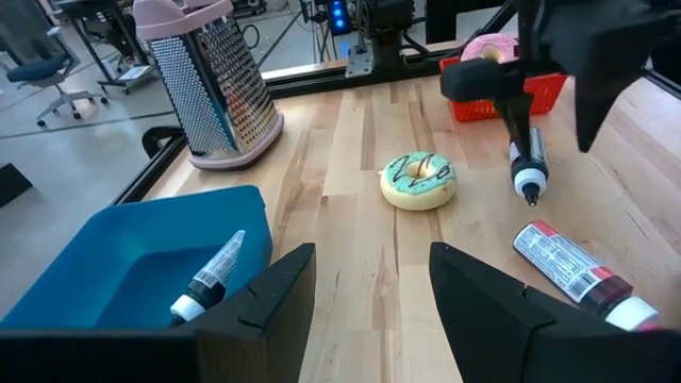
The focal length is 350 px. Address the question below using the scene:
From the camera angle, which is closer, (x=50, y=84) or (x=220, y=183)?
(x=220, y=183)

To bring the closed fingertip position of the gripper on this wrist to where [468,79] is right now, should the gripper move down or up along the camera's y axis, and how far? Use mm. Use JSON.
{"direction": "up", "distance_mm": 113}

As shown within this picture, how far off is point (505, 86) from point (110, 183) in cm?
279.4

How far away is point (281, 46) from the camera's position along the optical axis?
3932mm

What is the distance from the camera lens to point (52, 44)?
3530 millimetres

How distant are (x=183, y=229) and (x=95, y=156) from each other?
3.13 m

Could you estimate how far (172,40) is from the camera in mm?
404

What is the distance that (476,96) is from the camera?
0.29 meters

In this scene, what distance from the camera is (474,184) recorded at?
383mm

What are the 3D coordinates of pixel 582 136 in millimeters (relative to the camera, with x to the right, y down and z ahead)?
(221, -54, 316)

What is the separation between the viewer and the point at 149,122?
3178 mm

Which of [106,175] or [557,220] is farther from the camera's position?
[106,175]

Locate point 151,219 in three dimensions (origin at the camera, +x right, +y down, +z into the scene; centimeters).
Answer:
(-20.4, 2.6, 36.4)

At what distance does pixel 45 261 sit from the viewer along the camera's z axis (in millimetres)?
1873

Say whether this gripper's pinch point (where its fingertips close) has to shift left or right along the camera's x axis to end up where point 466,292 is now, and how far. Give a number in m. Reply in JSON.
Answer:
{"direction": "right", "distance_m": 0.019}

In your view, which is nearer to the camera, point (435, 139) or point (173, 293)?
point (173, 293)

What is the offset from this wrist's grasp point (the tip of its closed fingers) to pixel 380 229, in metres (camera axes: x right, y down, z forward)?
(0.028, 0.017, 0.249)

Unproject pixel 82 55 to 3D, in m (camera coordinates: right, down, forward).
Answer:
(-3.040, -1.619, 3.965)

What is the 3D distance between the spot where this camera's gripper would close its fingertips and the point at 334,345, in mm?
189

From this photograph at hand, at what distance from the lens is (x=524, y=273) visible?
285mm

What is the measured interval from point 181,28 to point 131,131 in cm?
323.5

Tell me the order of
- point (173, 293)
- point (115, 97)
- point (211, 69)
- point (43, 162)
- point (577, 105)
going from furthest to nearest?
point (115, 97) → point (43, 162) → point (211, 69) → point (173, 293) → point (577, 105)

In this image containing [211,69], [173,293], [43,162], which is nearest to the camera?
[173,293]

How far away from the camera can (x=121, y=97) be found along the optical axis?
387.0 centimetres

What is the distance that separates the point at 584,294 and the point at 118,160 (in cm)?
316.0

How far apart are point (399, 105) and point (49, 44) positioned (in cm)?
452.4

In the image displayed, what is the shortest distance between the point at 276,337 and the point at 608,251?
0.32m
